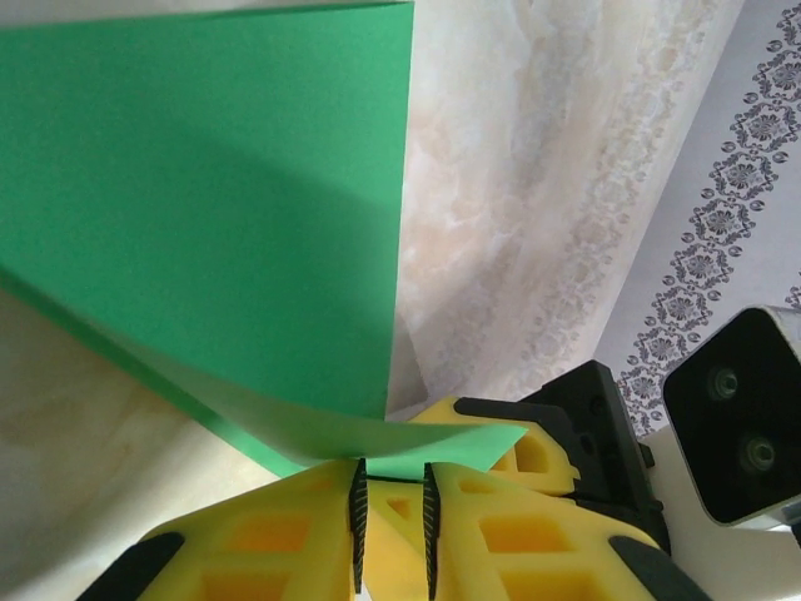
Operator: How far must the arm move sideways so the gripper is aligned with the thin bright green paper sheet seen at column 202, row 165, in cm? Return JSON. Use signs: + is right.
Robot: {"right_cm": -2.7}
